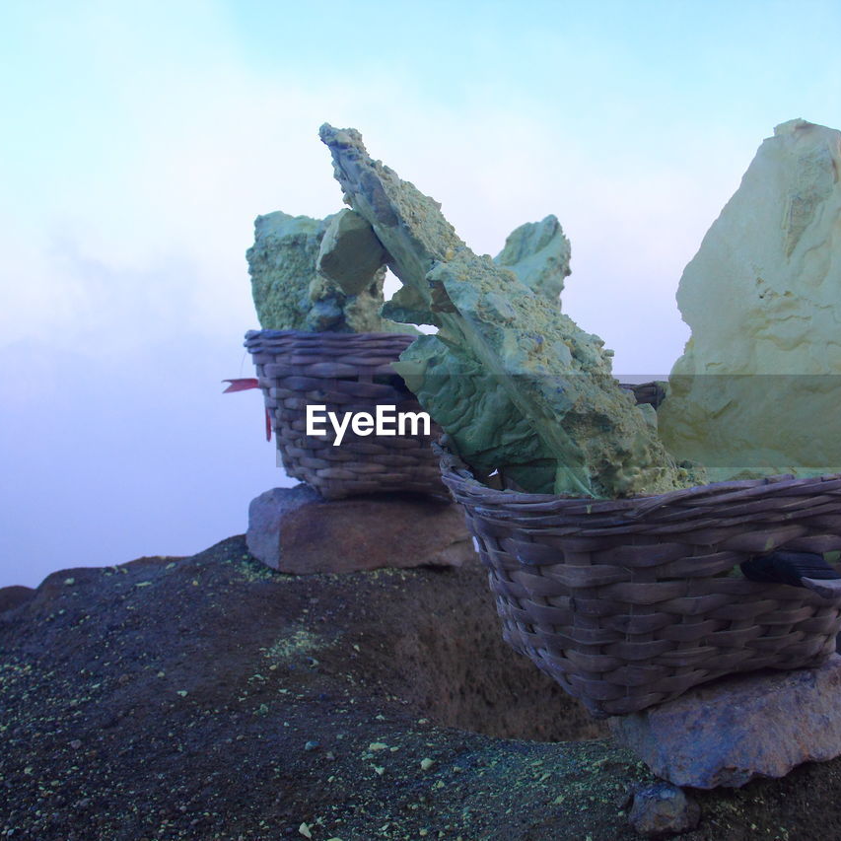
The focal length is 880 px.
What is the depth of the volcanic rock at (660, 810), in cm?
119.4
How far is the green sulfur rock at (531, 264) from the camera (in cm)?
229.9
